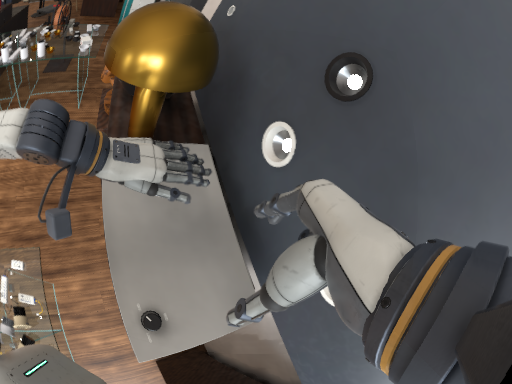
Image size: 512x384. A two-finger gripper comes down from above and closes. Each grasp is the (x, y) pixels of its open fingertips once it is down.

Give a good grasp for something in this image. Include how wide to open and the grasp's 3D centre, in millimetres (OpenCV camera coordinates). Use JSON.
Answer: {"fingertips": [[139, 328], [162, 312]], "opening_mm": 51, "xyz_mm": [-171, 209, 261]}

